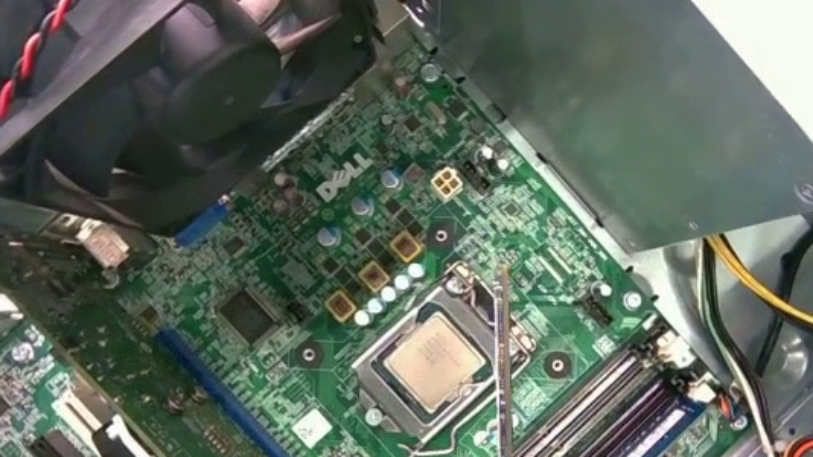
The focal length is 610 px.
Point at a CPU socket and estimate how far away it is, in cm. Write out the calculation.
Position in the image: (425, 372)
Opposite edges: (400, 320), (480, 404)
Apparent size = sqrt((480 - 400)**2 + (404 - 320)**2) = 116 px
Physical size ~ 4.9 cm
Distance = focal length * physical size / apparent size = 610 * 4.9 / 116 = 25.8 cm
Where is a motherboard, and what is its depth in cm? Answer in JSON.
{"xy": [277, 372], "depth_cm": 25.4}
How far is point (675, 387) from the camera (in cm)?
25.4
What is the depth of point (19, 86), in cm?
10.8
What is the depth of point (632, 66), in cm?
15.9
